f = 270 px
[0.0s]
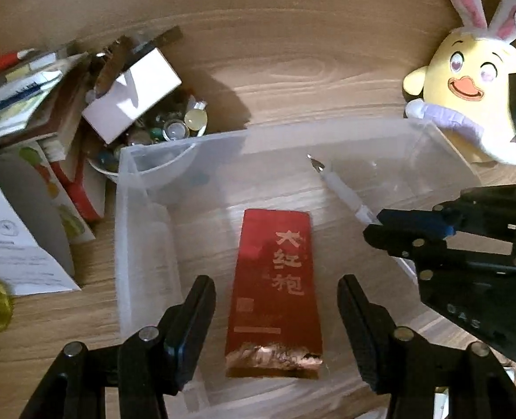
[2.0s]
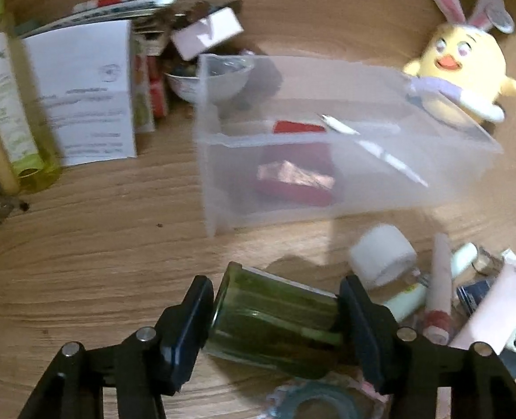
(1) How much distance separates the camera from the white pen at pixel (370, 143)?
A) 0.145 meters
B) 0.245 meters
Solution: A
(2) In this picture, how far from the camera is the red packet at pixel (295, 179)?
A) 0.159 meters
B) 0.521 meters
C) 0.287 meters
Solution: A
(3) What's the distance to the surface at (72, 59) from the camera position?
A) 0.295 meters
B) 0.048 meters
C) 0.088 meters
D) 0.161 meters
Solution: D
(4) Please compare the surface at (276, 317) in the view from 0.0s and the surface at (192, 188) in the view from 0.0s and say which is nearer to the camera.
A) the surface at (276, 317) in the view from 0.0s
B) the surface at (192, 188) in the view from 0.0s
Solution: A
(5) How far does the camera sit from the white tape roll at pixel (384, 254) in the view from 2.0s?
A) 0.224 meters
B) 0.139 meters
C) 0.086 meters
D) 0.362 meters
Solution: B
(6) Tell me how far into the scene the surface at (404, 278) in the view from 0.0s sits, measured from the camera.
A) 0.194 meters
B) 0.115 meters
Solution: A
